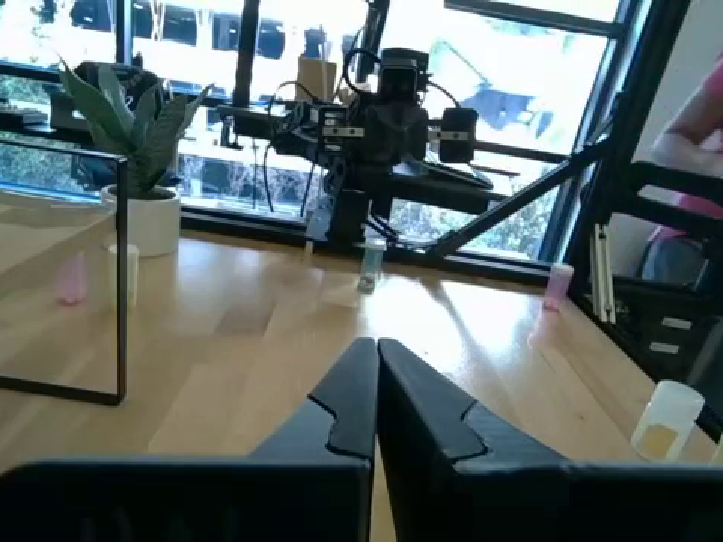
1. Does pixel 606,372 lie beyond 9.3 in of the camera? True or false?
true
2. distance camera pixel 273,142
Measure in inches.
The depth is 24 in.
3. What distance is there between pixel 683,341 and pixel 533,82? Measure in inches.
Somewhere around 33 in.
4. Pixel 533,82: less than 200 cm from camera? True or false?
true
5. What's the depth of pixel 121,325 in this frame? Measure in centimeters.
33 cm or so.
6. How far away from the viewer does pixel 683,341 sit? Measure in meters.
Approximately 0.83 m.
